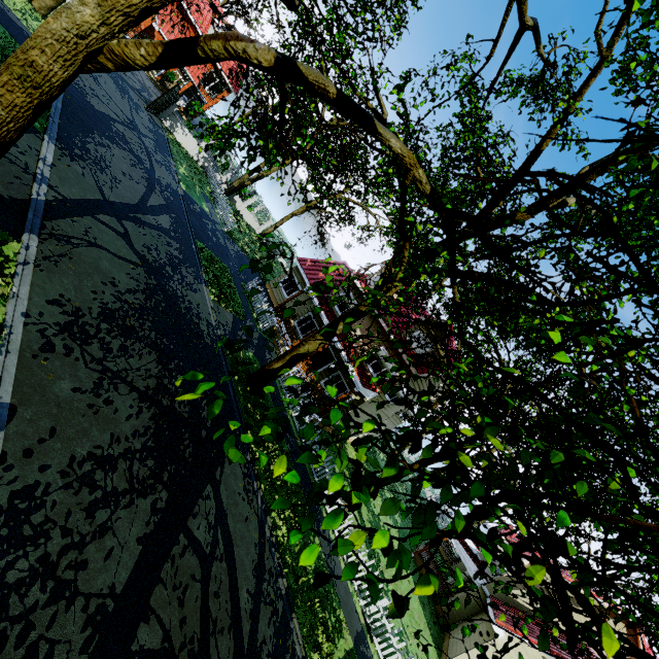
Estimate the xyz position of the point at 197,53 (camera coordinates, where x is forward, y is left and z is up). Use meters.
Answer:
(4.53, 1.82, 3.80)

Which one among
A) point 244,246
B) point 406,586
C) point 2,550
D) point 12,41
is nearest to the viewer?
point 2,550

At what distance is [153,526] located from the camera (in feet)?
20.2

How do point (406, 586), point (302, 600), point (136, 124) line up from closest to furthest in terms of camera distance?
point (302, 600) → point (406, 586) → point (136, 124)

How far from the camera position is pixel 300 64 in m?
4.73

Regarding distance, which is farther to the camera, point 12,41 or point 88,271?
point 12,41

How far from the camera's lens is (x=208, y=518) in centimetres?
752

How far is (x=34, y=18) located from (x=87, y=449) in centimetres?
1887

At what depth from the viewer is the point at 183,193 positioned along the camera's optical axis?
20.3m

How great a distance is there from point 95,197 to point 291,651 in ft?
45.3

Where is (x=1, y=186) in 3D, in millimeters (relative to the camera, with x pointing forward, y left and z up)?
(7215, 7181, 3123)

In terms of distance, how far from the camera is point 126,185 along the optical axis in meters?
13.2

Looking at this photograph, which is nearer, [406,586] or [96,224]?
[96,224]

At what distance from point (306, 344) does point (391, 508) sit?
37.8ft

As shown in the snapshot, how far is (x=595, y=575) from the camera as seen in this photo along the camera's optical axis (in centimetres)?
241

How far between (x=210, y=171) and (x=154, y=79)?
40.1 feet

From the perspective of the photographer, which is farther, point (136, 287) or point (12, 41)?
point (12, 41)

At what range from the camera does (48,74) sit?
169 inches

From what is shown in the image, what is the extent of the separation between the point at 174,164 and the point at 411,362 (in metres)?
24.5

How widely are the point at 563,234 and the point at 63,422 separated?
7.29 meters

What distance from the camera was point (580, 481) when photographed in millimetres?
2748

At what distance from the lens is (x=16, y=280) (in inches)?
248

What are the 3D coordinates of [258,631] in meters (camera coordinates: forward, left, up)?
(7.07, 1.51, -6.49)
